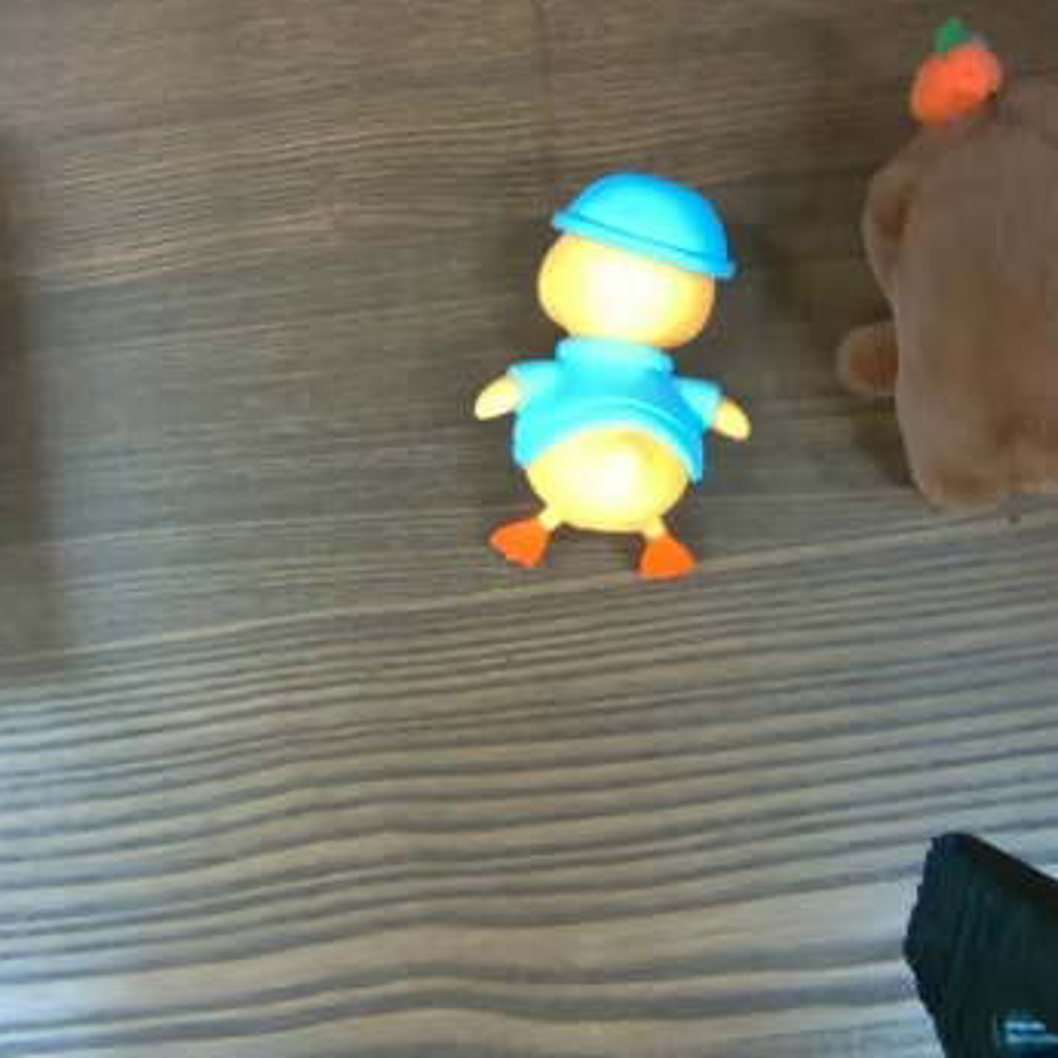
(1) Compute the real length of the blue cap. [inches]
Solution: 1.7 inches
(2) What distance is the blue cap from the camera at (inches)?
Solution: 10.8 inches
